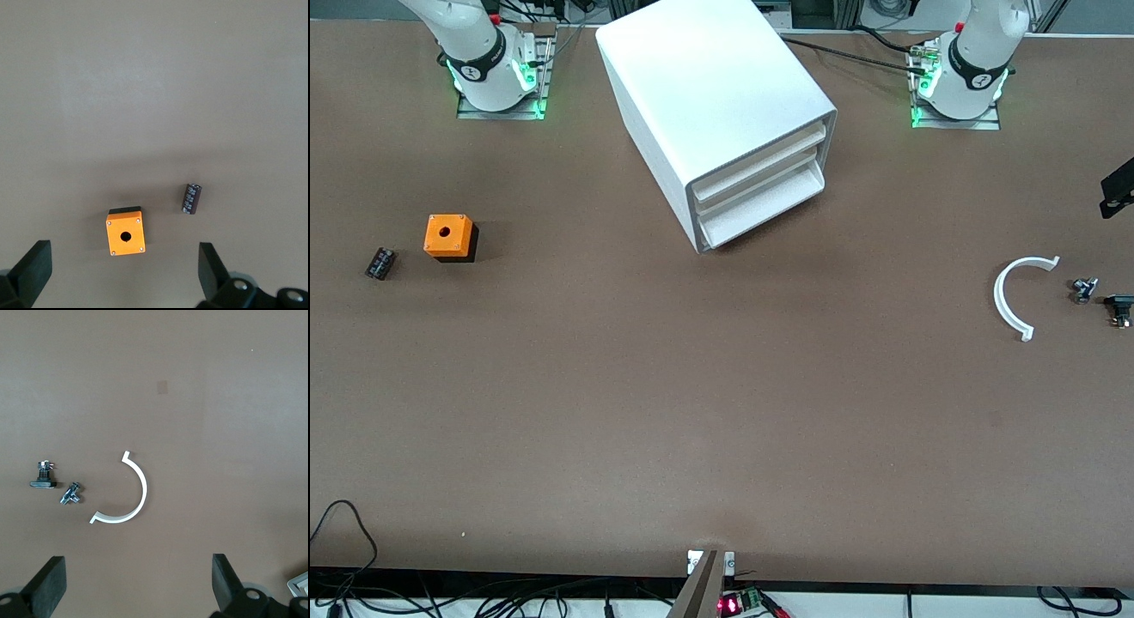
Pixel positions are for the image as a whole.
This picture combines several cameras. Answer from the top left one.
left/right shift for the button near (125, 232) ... Left: 2.4 centimetres.
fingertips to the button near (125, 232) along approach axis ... 34.3 centimetres.
